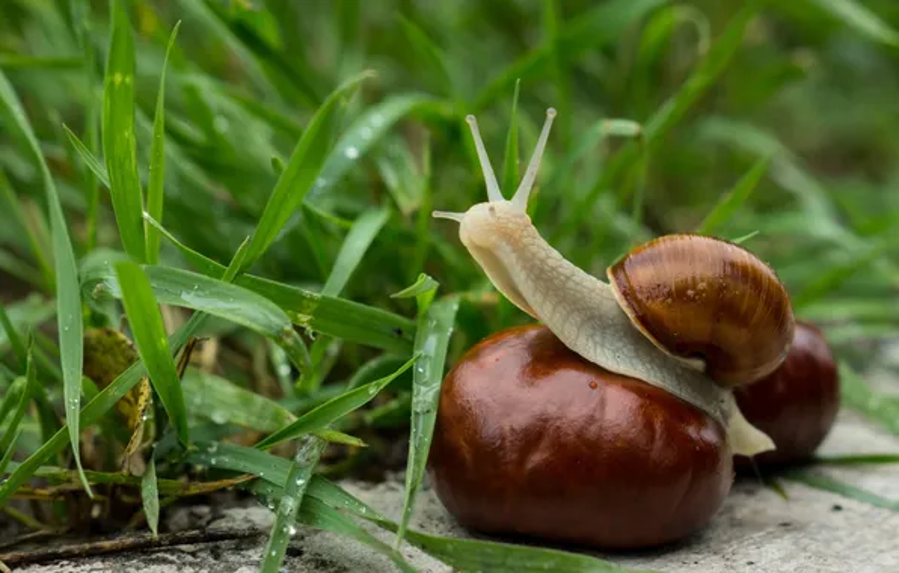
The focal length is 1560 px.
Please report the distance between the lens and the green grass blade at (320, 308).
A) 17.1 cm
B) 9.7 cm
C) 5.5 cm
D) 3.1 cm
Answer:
A)
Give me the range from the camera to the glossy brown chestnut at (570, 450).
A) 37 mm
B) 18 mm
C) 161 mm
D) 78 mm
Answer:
C)
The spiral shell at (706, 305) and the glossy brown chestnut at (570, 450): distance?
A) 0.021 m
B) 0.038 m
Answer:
A)
